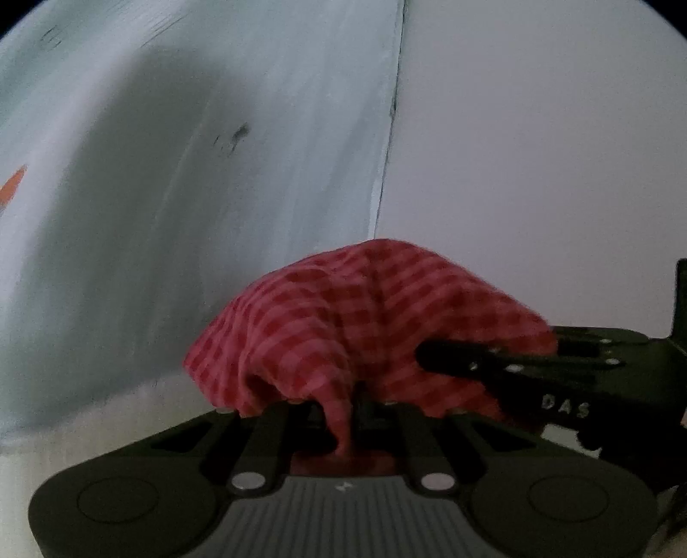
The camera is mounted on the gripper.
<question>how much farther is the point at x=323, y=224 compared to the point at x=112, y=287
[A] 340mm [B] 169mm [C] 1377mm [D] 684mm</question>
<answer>B</answer>
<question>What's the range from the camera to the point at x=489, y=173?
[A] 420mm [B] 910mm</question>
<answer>A</answer>
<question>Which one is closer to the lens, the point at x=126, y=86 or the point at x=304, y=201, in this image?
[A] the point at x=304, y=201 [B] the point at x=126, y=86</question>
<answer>B</answer>
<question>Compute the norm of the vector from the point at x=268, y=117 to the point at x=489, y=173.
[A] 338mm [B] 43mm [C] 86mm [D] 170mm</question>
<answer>A</answer>
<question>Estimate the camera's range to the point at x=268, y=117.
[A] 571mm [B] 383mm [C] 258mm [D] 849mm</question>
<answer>B</answer>
